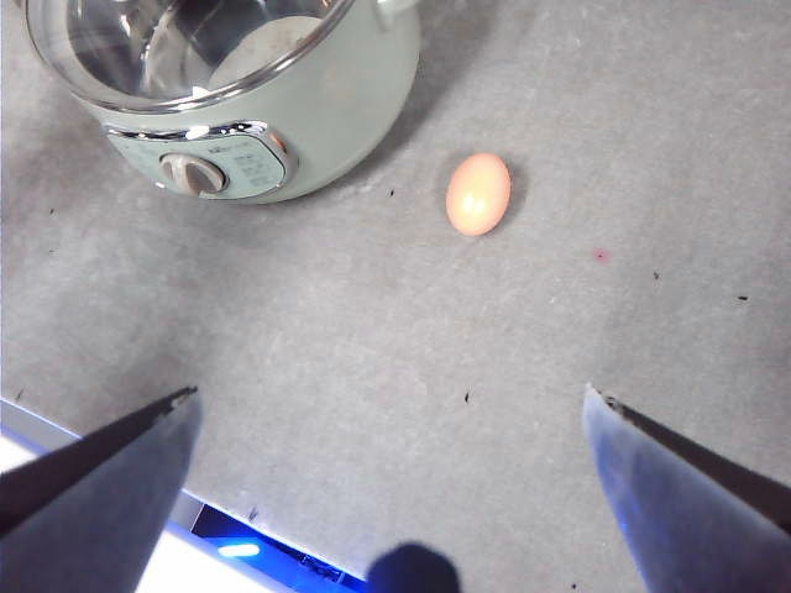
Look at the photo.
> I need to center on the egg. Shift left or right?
right
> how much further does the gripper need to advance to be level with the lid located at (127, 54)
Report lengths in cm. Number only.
35
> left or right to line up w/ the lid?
left
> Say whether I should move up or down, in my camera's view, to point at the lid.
up
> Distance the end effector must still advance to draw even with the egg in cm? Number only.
26
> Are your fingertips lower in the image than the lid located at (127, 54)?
yes
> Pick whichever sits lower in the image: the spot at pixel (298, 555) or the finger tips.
the spot at pixel (298, 555)
